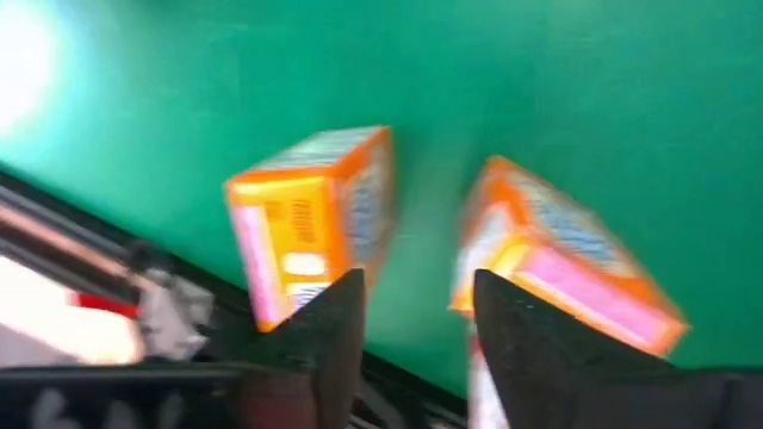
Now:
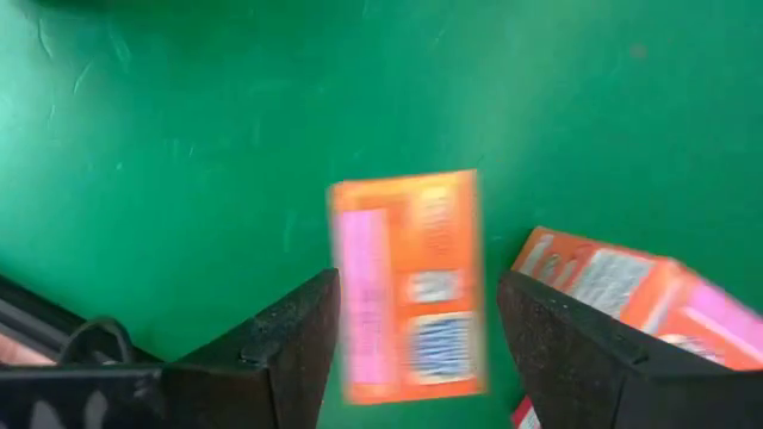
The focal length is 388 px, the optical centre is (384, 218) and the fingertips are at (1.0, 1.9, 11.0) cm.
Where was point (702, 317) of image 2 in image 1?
[537, 280]
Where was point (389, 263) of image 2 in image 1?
[271, 245]
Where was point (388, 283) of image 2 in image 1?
[272, 258]
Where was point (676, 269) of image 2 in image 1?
[523, 239]
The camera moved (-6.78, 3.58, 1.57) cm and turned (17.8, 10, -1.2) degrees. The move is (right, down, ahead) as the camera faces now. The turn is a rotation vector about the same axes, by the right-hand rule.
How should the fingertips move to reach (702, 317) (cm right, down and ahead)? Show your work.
Match in image 1: (537, 280)
Lens distortion: small
Corrected for the turn = (537, 280) rotated by (-17.8, -10, 1.2) degrees = (472, 410)
Shift in x = 472 - 702 = -230 px
Pixels from centre = 472 - 384 = 88 px
Depth = (focal length · move right - pixels from centre · move ahead) / shift = (388 · (-6.78) - 88 · 1.57) / (-230) = (-2630.64 - 138.16) / (-230) = -2768.8 / (-230) = 12.0 cm
Right of the camera ≈ 10.0 cm
Down from the camera ≈ 3.1 cm
Offset = (right, down, depth) - fingertips = (10.0, 3.1, 12.0) - (1.0, 1.9, 11.0) = (9.0, 1.2, 1.0) cm
Between the fingers? no
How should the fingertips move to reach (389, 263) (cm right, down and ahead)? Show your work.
Match in image 1: (271, 245)
Lens distortion: small
Corrected for the turn = (271, 245) rotated by (-17.8, -10, 1.2) degrees = (178, 377)
Shift in x = 178 - 389 = -211 px
Pixels from centre = 178 - 384 = -206 px
Depth = (focal length · move right - pixels from centre · move ahead) / shift = (388 · (-6.78) - (-206) · 1.57) / (-211) = (-2630.64 - (-323.42)) / (-211) = -2307.22 / (-211) = 10.9 cm
Right of the camera = (x - centre x) · depth / focal length = (389 - 384) · 10.9 / 388 = 0.1 cm
Down from the camera = (y - centre y) · depth / focal length = (263 - 218) · 10.9 / 388 = 1.3 cm
Offset = (right, down, depth) - fingertips = (0.1, 1.3, 10.9) - (1.0, 1.9, 11.0) = (-0.9, -0.6, -0.1) cm
Between the fingers? yes
